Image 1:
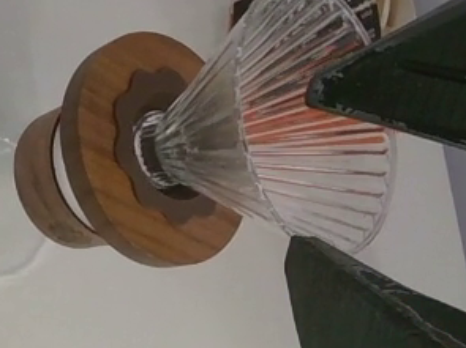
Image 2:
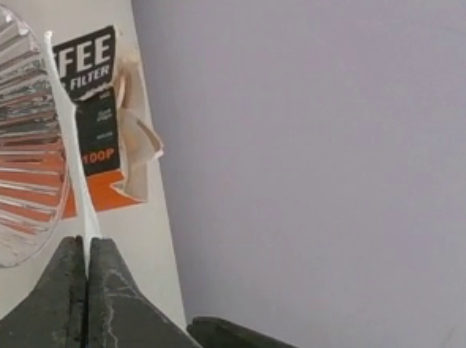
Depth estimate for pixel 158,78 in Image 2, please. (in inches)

39.1

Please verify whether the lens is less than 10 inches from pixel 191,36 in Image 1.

No

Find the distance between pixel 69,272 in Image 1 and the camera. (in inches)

15.9

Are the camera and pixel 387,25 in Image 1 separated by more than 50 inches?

No

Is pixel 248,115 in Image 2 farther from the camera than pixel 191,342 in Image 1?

Yes

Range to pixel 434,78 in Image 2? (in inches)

34.9

